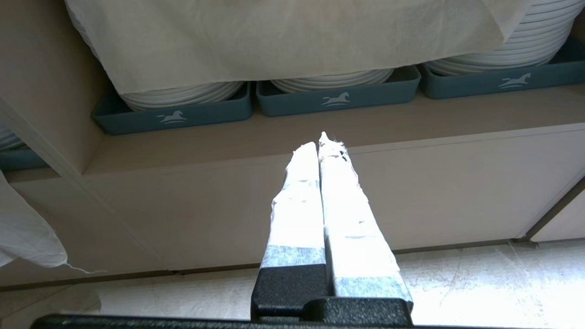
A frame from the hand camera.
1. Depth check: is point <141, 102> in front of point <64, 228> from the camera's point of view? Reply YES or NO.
YES
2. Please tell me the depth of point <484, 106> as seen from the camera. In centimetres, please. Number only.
44.7
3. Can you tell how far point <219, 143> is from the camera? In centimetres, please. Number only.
45.4
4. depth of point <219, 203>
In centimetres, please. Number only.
50.2
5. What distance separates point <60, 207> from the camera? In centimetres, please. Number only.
49.1
